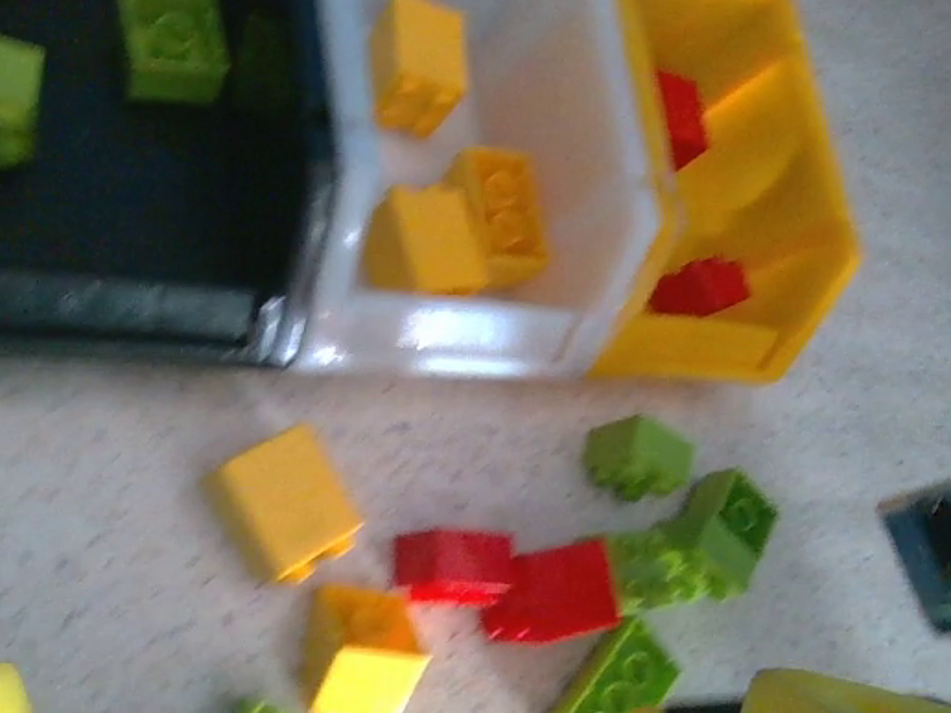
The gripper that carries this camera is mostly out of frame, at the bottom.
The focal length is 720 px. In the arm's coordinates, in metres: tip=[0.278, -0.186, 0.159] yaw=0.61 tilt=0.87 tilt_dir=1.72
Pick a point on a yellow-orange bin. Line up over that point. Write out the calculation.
Yellow-orange bin: at (787, 240)
Spot straight below the gripper: (161, 669)
Offset right in the image ≈ 0.250 m
Offset up in the image ≈ 0.184 m
Image right, in the arm's axes = (cos(yaw), sin(yaw)) = (cos(0.61), sin(0.61)) = (0.820, 0.573)
Image up, in the arm's axes = (-sin(yaw), cos(yaw)) = (-0.573, 0.820)
Move = offset right × image right + offset up × image up = 0.250 × (0.820, 0.573) + 0.184 × (-0.573, 0.820) = (0.100, 0.294) m
Goal = tip + move = (0.278, -0.186) + (0.100, 0.294) = (0.378, 0.108) m
Distance to move = √(0.100² + 0.294²) = 0.311 m
Lined up already (within 0.02 m)? 0.311 ≥ 0.02, so no
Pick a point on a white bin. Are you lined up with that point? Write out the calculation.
White bin: at (574, 166)
Spot straight below the gripper: (161, 669)
Offset right in the image ≈ 0.126 m
Offset up in the image ≈ 0.182 m
Image right, in the arm's axes = (cos(yaw), sin(yaw)) = (cos(0.61), sin(0.61)) = (0.820, 0.573)
Image up, in the arm's axes = (-sin(yaw), cos(yaw)) = (-0.573, 0.820)
Move = offset right × image right + offset up × image up = 0.126 × (0.820, 0.573) + 0.182 × (-0.573, 0.820) = (-0.001, 0.221) m
Goal = tip + move = (0.278, -0.186) + (-0.001, 0.221) = (0.277, 0.035) m
Distance to move = √((-0.001)² + 0.221²) = 0.221 m
Lined up (within 0.02 m)? 0.221 ≥ 0.02, so no
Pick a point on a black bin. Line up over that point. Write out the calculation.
Black bin: at (61, 304)
Spot straight below the gripper: (161, 669)
Offset right in the image ≈ -0.042 m
Offset up in the image ≈ 0.097 m
Image right, in the arm's axes = (cos(yaw), sin(yaw)) = (cos(0.61), sin(0.61)) = (0.820, 0.573)
Image up, in the arm's axes = (-sin(yaw), cos(yaw)) = (-0.573, 0.820)
Move = offset right × image right + offset up × image up = -0.042 × (0.820, 0.573) + 0.097 × (-0.573, 0.820) = (-0.090, 0.055) m
Goal = tip + move = (0.278, -0.186) + (-0.090, 0.055) = (0.188, -0.131) m
Distance to move = √((-0.090)² + 0.055²) = 0.105 m
Lined up already (within 0.02 m)? 0.105 ≥ 0.02, so no
